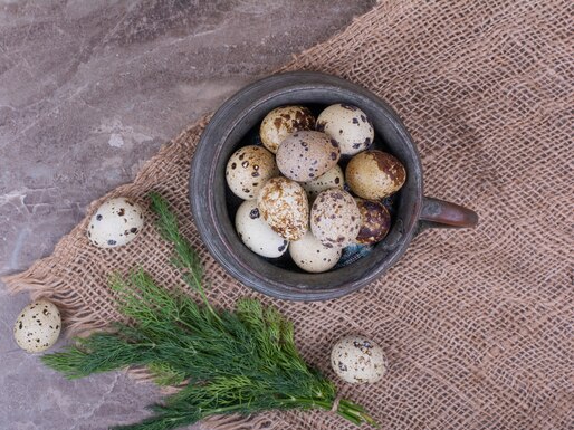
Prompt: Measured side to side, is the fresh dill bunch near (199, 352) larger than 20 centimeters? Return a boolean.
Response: false

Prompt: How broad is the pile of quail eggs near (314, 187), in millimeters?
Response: approx. 89 millimeters

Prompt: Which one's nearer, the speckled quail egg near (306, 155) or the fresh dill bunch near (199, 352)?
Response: the speckled quail egg

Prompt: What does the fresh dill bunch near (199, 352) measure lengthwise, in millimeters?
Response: approx. 208 millimeters

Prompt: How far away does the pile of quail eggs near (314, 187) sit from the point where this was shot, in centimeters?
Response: approx. 50.5 centimeters

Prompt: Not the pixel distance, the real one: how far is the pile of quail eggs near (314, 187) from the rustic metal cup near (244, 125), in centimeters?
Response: approx. 5.1 centimeters

